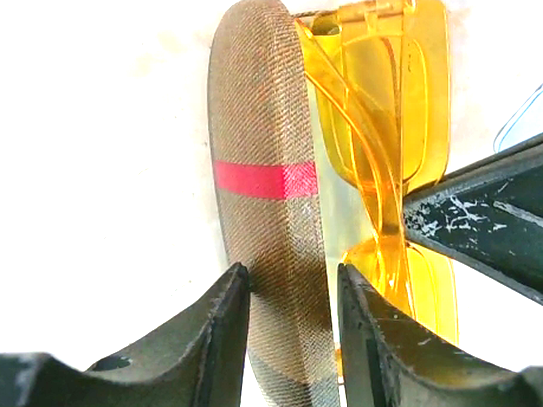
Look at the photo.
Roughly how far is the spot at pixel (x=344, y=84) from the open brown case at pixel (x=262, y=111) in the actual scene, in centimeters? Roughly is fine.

5

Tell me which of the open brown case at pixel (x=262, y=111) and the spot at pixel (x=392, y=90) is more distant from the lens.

spot at pixel (x=392, y=90)

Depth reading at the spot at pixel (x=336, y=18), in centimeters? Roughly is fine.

15

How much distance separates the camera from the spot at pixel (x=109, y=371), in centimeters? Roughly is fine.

7

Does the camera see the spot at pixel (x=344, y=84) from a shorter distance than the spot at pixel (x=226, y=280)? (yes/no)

no

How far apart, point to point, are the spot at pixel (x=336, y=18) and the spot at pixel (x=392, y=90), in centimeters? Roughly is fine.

3

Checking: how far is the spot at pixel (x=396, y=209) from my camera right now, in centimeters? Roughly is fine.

16

